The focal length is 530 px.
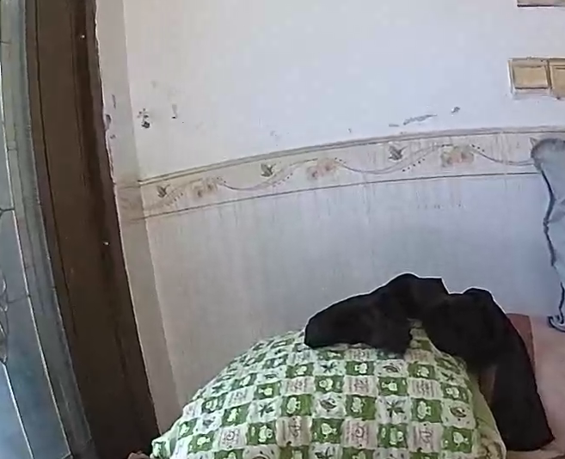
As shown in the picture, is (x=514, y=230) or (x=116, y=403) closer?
(x=514, y=230)

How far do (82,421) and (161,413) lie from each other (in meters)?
0.281

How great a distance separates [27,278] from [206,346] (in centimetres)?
51.9

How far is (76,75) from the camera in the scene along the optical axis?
4.023 feet

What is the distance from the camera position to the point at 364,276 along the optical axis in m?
1.166

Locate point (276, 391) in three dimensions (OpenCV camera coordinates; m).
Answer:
(-0.010, 0.244, 0.770)

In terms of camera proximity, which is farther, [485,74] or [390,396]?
[485,74]

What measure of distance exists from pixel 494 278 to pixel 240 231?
59.8cm

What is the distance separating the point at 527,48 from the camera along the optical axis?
996 millimetres

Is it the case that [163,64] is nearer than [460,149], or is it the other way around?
[460,149]

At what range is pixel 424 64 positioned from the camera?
3.560 ft

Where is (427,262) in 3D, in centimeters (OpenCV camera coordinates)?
(31.0, 6.4, 110.7)

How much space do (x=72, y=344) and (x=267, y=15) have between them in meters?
0.891

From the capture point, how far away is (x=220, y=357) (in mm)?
1342

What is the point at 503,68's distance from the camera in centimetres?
102.1

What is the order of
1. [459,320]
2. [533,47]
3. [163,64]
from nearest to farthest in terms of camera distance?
[459,320] < [533,47] < [163,64]

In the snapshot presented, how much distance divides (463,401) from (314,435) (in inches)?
9.02

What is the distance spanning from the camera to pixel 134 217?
1351 mm

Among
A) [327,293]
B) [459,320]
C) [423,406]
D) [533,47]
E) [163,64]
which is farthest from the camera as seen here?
[163,64]

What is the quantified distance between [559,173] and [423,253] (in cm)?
34.4

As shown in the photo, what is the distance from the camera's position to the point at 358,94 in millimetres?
1144

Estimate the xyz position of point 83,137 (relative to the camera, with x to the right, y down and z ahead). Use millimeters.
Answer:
(-484, -251, 1239)

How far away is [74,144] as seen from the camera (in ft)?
3.959
